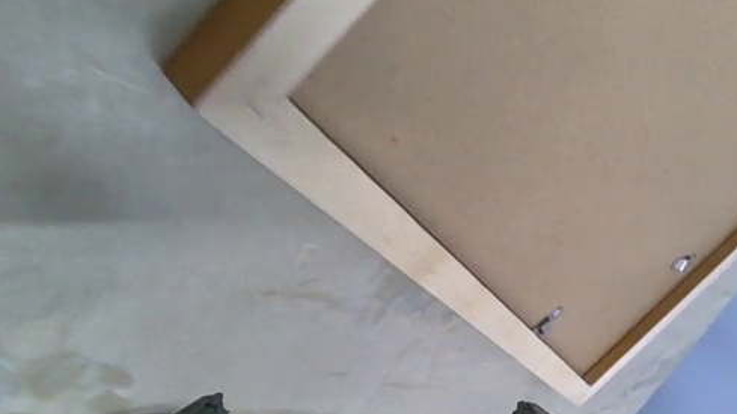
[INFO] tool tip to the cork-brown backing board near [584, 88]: 13.6 centimetres
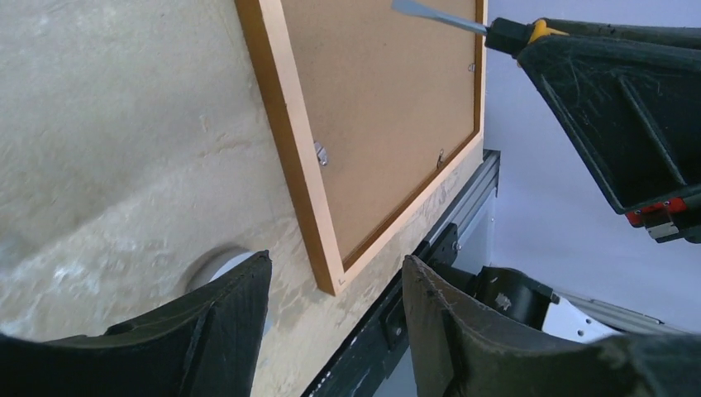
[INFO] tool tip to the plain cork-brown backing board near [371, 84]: 18.2 centimetres
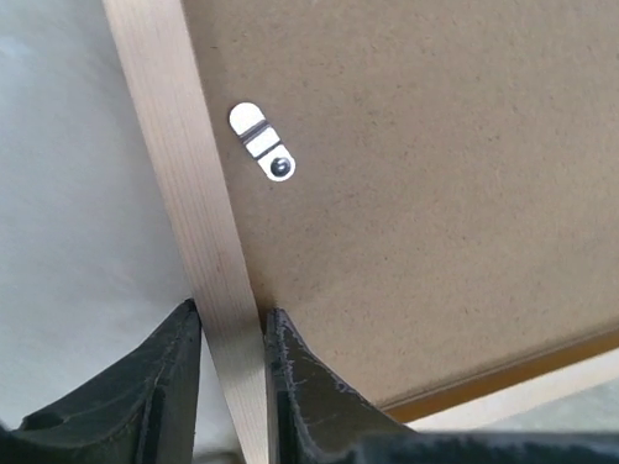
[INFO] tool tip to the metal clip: 5.0 centimetres
